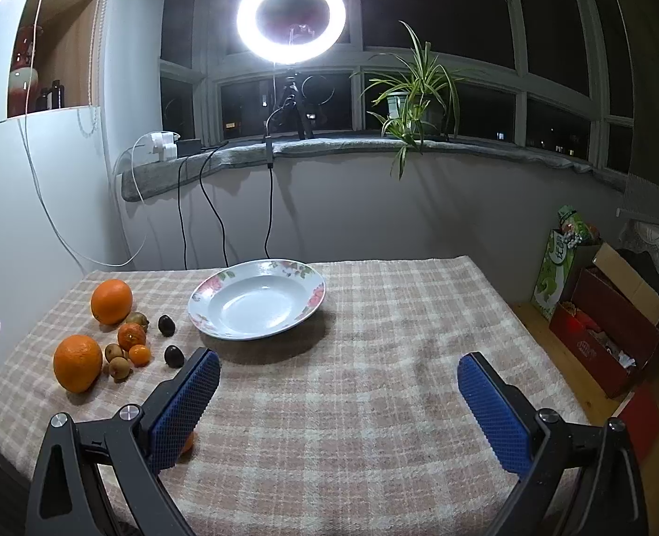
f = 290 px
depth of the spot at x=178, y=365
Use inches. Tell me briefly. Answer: Somewhere near 11.1 in.
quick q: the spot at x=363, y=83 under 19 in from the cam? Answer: No
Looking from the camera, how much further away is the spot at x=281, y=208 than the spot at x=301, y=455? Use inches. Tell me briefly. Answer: Approximately 17.4 in.
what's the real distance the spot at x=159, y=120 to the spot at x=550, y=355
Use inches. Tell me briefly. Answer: 54.3 in
